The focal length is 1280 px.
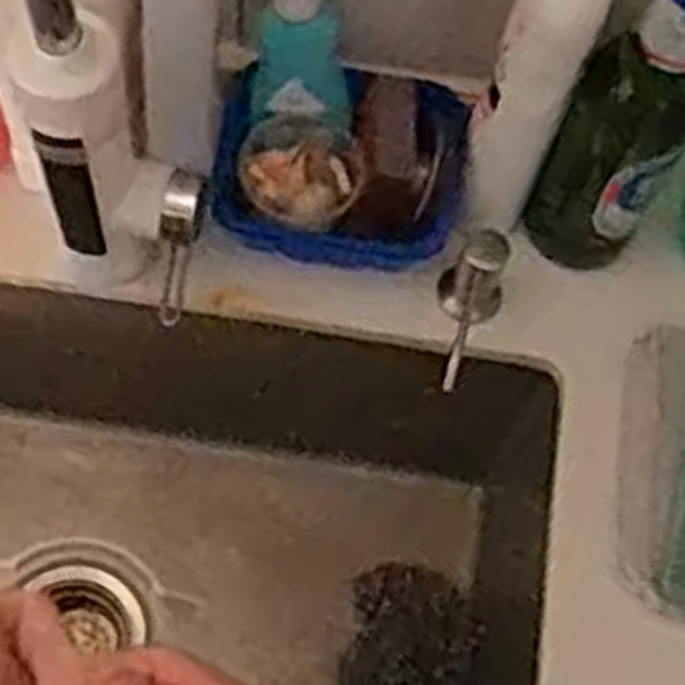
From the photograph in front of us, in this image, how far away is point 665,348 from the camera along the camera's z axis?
804 mm

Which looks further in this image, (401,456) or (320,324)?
(401,456)

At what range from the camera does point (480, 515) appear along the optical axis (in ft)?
3.004

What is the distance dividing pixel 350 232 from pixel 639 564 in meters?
0.261

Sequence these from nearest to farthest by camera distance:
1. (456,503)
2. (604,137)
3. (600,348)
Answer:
(604,137)
(600,348)
(456,503)

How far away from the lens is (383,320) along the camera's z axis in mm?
808

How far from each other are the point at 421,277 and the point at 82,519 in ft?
1.122

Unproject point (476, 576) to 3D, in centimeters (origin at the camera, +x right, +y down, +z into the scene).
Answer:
(9.4, 16.5, 90.4)

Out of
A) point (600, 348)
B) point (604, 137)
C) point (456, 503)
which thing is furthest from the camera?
point (456, 503)

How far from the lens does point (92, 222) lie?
28.83 inches

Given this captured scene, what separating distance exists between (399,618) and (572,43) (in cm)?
44.2

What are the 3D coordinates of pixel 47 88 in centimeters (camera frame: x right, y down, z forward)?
(-14.3, -12.3, 62.1)

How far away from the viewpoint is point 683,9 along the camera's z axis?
627 mm

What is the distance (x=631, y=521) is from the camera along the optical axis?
76.7 cm

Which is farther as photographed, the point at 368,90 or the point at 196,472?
the point at 196,472

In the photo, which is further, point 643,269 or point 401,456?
point 401,456

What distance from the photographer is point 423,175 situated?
76.4cm

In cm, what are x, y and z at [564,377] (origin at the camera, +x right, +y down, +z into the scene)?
(13.5, 2.2, 79.4)

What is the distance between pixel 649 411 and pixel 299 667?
327 millimetres

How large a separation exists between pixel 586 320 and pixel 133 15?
0.334 meters

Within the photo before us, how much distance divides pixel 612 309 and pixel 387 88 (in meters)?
0.196

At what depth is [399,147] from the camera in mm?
764

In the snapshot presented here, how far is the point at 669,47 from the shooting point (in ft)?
2.116
